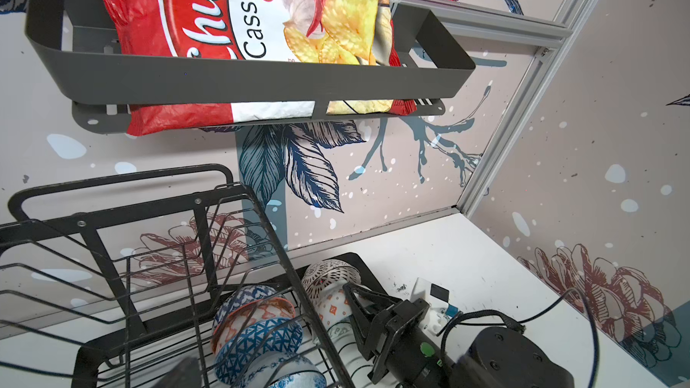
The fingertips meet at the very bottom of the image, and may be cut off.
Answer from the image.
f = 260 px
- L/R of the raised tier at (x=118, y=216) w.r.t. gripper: left
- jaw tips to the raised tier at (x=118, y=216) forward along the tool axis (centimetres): 16
